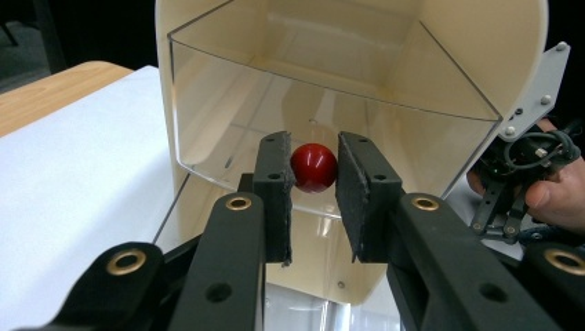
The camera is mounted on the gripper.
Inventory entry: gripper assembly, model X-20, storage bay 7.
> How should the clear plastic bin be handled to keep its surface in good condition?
Gently, avoiding scratches and knocks.
> Tell me the distance between the spot at pixel 280,196 and the red ball knob @ 313,167. (Unit: mm) A rough figure will do. Tell me briefly.
They're about 33 mm apart.
> Who is nearer to the camera, the spot at pixel 129,253 or the spot at pixel 414,167? Tell me briefly.
The spot at pixel 129,253, I think.
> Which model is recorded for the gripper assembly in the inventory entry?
The recorded model is X-20.
> The spot at pixel 548,257 and the red ball knob @ 313,167: which is further from the camera? Tell me briefly.
The red ball knob @ 313,167 is further away.
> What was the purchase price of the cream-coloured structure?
The price cannot be determined from the photograph.
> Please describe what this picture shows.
A black two-fingered gripper is positioned around a glossy red ball in front of a cream-coloured structure with a clear plastic bin, while a hand and another mechanical device are visible at the right.
> What's the depth of the spot at pixel 545,65 in this frame? (Unit: mm) A rough figure will do. Tell me briefly.
222 mm or so.
